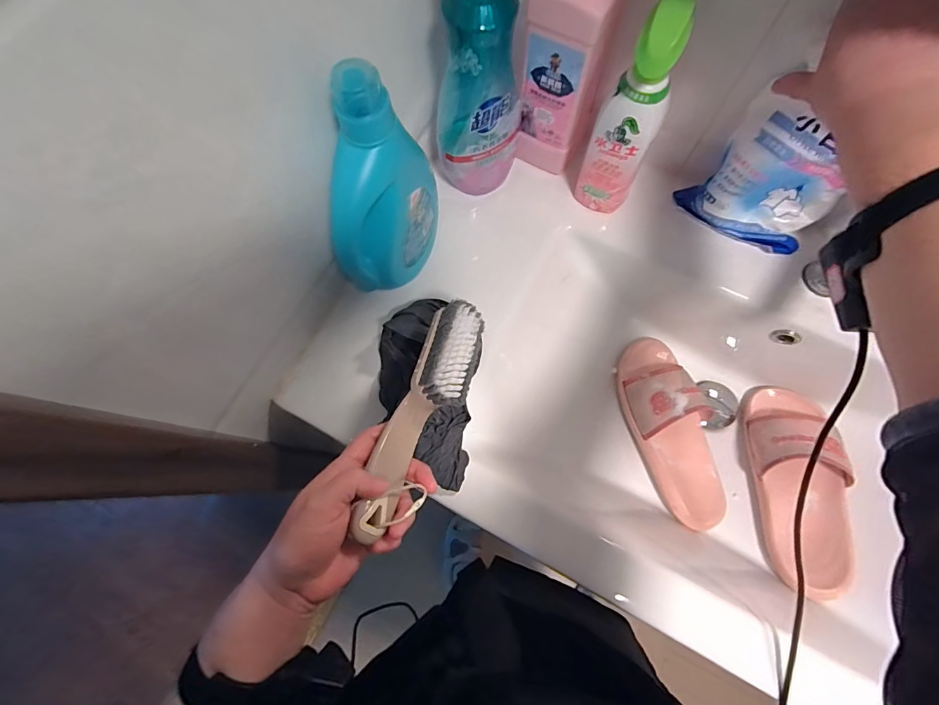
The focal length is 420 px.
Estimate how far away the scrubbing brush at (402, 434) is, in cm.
34.1
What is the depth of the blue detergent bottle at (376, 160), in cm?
40.7
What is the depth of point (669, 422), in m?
0.531
